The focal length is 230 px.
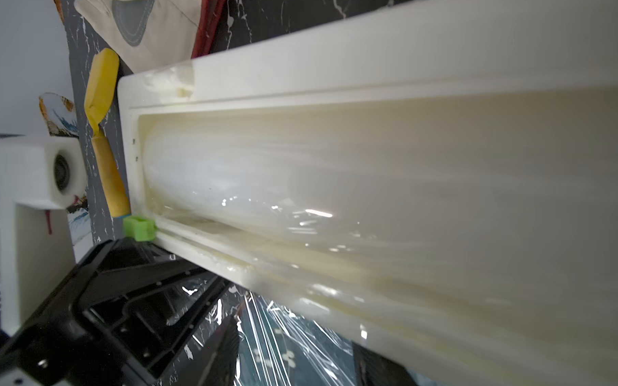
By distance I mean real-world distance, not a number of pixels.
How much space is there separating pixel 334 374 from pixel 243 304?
0.320ft

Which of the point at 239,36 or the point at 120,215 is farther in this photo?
the point at 120,215

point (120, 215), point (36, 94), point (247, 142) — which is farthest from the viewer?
point (36, 94)

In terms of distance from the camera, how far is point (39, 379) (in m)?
0.083

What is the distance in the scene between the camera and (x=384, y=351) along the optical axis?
77 mm

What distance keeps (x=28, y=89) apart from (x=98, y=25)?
10.42 inches

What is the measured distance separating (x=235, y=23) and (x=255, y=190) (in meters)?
0.152

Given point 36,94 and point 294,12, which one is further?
point 36,94

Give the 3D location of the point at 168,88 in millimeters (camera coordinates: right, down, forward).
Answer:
(-61, -42, 97)

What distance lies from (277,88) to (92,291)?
12.5 centimetres

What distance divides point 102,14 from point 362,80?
0.348 m

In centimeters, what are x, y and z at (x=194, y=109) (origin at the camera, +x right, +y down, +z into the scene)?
(-4.7, -3.2, 9.1)

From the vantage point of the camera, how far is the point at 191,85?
0.089 m

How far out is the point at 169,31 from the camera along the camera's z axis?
20.4 cm

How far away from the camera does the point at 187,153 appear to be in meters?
0.106

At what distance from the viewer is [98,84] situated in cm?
25.2

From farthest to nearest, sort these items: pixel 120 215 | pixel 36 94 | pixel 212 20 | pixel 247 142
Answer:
1. pixel 36 94
2. pixel 120 215
3. pixel 212 20
4. pixel 247 142

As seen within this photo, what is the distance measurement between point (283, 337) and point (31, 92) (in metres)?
0.569

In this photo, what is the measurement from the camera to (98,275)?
0.376 feet

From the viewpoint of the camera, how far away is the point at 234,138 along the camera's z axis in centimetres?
9.2

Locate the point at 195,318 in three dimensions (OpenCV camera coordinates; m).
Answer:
(-0.074, 0.076, 0.143)

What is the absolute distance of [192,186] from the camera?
0.109m

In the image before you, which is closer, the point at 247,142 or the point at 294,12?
the point at 247,142
